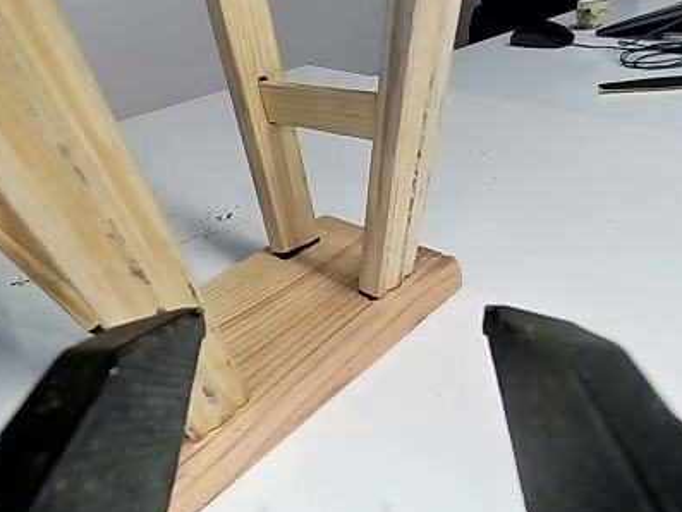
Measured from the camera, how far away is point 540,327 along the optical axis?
0.084 m

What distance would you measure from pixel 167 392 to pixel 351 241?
0.282 m

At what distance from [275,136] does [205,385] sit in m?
0.151

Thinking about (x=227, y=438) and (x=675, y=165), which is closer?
(x=227, y=438)

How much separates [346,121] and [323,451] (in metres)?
0.162

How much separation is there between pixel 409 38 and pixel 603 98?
1.593 ft

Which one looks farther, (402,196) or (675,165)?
(675,165)

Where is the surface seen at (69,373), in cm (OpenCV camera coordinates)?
(-3.6, 1.6, 7.0)

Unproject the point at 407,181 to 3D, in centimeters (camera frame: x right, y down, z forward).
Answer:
(3.3, -3.6, 25.6)

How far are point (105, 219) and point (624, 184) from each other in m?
0.404

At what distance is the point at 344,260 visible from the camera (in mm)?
346

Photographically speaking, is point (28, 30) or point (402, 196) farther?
point (402, 196)

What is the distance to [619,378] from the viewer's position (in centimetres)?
6.5

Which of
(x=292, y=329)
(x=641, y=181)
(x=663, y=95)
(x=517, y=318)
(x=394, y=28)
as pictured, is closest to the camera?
(x=517, y=318)

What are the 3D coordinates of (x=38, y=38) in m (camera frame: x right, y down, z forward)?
(-0.080, -0.057, 0.146)

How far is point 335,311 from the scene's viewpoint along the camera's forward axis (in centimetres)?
30.0

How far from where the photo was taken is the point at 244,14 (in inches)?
10.58

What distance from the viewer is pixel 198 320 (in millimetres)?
101

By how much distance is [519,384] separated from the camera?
8.4 centimetres

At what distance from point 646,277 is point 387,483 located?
0.216 metres

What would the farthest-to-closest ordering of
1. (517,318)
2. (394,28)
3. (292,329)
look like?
1. (292,329)
2. (394,28)
3. (517,318)

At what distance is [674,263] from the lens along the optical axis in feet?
1.084

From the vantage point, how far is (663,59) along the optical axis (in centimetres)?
67.8
